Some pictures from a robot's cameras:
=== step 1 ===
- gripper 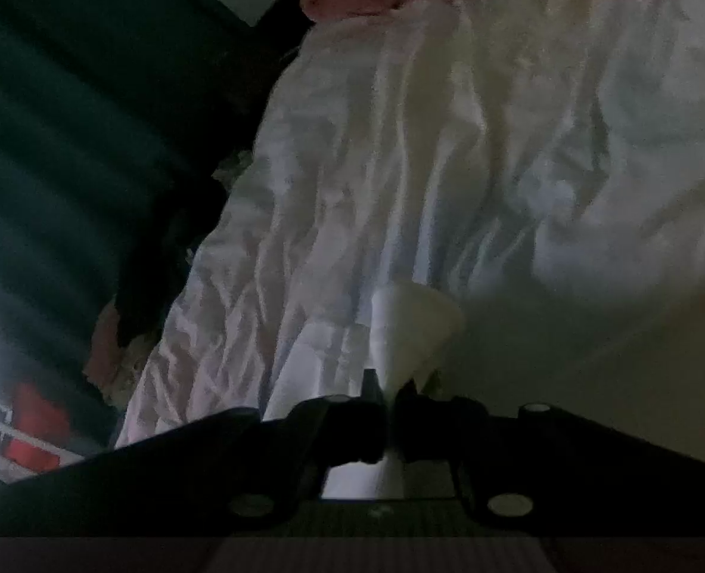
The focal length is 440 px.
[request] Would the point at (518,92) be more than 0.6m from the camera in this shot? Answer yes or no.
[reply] no
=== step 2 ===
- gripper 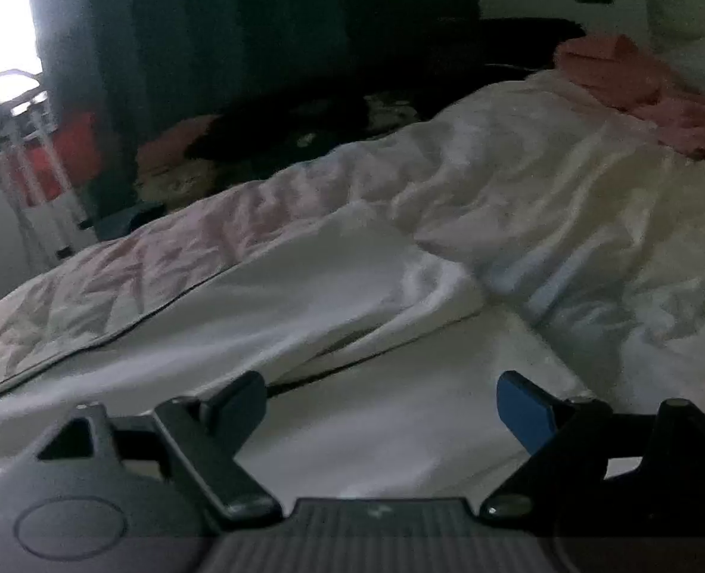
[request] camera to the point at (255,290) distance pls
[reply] 0.447m
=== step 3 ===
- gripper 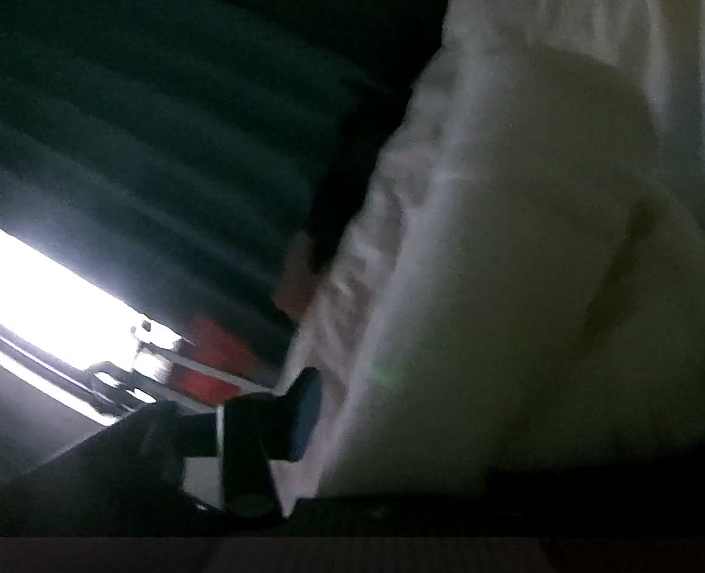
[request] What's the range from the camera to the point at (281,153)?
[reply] 1.444m
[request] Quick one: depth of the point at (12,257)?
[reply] 1.553m
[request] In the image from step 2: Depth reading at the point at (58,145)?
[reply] 1.071m
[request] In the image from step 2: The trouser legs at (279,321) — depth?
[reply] 0.399m
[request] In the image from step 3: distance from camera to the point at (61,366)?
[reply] 1.712m
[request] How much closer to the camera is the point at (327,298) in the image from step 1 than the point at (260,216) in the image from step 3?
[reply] 1.121m
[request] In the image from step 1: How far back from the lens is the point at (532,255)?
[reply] 0.255m
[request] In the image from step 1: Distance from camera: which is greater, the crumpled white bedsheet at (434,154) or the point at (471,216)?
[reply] the crumpled white bedsheet at (434,154)
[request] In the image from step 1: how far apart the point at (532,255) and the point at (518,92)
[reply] 0.162m
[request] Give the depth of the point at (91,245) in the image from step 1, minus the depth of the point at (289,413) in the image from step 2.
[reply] 1.025m
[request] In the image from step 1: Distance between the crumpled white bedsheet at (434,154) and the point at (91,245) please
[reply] 1.377m
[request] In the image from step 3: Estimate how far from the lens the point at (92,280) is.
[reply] 1.493m
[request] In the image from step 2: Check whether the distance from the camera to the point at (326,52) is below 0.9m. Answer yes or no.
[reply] no
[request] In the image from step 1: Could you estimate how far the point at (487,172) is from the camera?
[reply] 0.314m
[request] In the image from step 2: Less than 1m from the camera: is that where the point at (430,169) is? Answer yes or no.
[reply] yes
